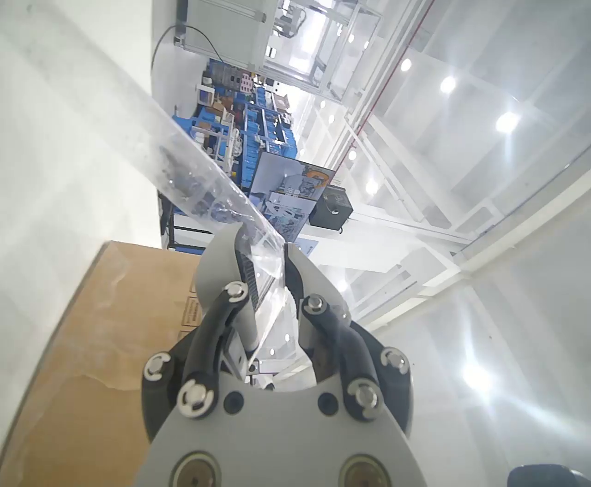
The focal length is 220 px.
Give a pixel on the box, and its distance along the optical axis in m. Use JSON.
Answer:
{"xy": [93, 323], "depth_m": 0.189}

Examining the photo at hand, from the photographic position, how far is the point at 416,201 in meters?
4.717

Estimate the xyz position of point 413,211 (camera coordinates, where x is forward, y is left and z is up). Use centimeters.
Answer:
(459.2, -276.0, 75.1)

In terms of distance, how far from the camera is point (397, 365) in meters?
0.071

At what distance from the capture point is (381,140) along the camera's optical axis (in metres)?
5.229

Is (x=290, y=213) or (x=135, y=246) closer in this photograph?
(x=135, y=246)

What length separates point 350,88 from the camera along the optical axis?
2.803 metres

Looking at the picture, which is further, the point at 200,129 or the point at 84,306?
the point at 200,129

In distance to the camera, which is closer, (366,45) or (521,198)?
(366,45)

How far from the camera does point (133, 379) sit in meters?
0.174

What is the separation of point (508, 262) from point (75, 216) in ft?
19.591

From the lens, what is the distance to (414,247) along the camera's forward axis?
448.3cm

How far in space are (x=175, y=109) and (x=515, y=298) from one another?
20.797 feet

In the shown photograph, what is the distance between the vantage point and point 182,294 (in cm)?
23.8

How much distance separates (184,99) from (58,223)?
3.862 m

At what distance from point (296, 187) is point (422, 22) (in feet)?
15.672

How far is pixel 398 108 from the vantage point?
5.017m

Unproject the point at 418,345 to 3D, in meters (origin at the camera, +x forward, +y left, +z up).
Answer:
(4.927, -3.101, -2.233)
